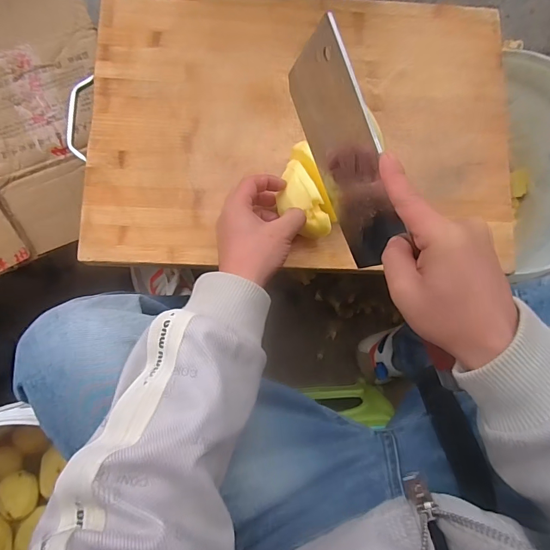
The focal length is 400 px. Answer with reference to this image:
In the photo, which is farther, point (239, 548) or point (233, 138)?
point (233, 138)

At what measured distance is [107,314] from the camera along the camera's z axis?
347 millimetres

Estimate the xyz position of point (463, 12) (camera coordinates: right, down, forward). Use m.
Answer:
(0.239, -0.333, 0.499)

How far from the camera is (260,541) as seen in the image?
1.160 ft

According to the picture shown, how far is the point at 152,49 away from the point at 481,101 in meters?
0.40

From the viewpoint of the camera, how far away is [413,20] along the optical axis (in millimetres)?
493

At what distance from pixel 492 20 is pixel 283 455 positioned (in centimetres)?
57.8

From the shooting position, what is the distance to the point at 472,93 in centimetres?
47.8

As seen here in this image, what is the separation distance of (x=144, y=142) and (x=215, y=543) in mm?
396

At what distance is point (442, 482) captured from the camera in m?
0.35

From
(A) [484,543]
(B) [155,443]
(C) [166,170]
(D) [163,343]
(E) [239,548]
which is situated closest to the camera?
(A) [484,543]

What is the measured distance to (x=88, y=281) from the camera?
2.734 ft

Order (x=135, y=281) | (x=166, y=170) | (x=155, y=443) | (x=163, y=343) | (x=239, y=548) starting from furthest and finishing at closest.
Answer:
1. (x=135, y=281)
2. (x=166, y=170)
3. (x=239, y=548)
4. (x=163, y=343)
5. (x=155, y=443)

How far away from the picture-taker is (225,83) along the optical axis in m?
0.46

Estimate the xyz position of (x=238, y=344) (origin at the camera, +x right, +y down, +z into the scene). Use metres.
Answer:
(-0.029, 0.055, 0.310)

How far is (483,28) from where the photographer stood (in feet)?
1.63

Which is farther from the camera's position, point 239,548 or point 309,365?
point 309,365

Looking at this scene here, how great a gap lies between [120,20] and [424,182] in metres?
0.41

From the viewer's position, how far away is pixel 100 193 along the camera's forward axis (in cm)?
43.8

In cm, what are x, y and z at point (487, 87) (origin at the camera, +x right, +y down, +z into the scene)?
(25.8, -22.7, 47.7)

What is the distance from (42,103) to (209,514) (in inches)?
20.69

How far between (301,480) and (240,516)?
63mm
